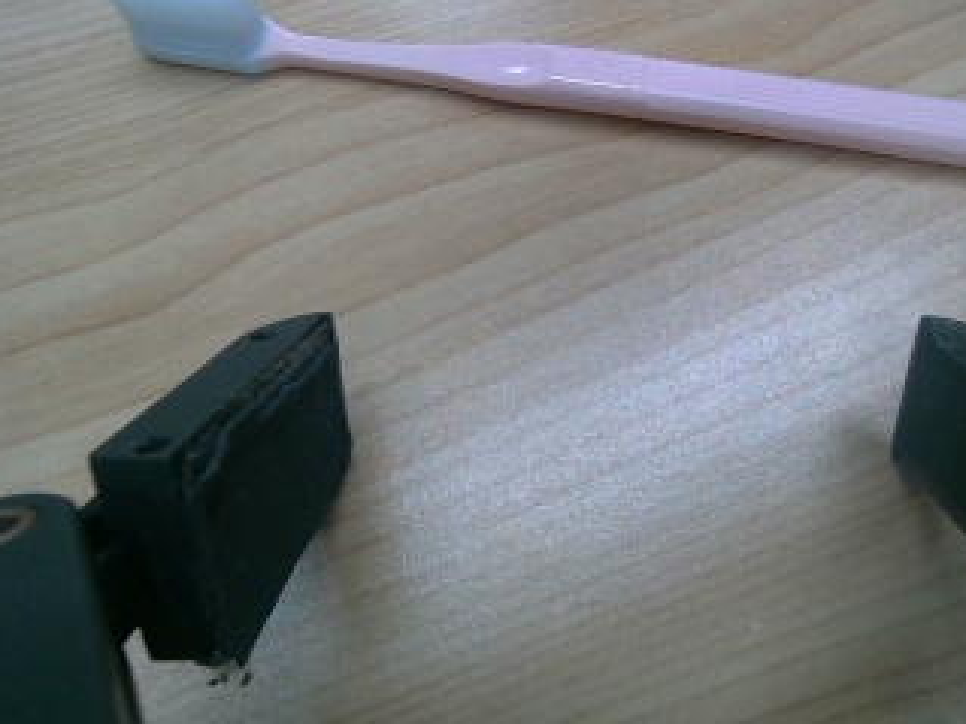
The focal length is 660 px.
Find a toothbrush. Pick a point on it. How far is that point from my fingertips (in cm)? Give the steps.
Where the fingertips would meet: pixel (640, 372), depth ≈ 11.2 cm
Toothbrush: pixel (195, 31), depth ≈ 12.5 cm
Forward = object depth − fingertip depth = 12.5 − 11.2 = 1.3 cm
Right of the fingertips ≈ -8.4 cm
Down from the fingertips ≈ -6.5 cm
Distance = √(forward² + right² + down²) = √(1.3² + (-8.4)² + (-6.5)²) = 10.7 cm
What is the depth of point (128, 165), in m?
0.123
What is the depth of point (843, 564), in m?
0.095
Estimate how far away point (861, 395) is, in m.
0.106
